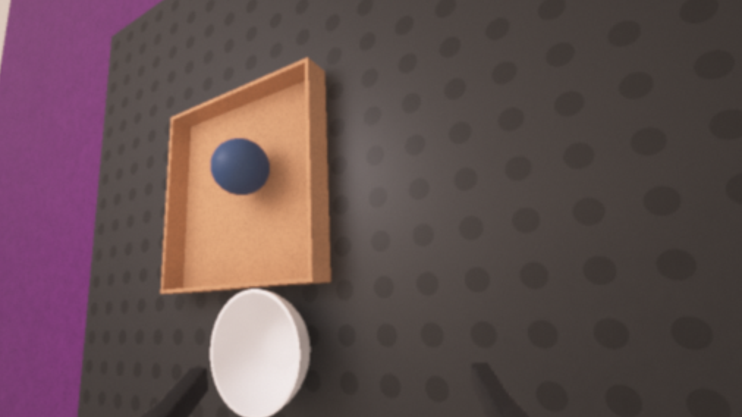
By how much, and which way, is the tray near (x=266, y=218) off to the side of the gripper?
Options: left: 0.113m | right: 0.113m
left: 0.113m
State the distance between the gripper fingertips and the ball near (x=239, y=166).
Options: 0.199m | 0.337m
0.337m
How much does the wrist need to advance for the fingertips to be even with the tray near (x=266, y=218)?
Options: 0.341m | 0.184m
0.341m
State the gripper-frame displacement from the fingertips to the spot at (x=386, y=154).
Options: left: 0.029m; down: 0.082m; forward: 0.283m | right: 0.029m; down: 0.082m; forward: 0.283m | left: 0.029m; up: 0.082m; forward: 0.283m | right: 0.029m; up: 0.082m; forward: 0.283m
right: 0.029m; up: 0.082m; forward: 0.283m
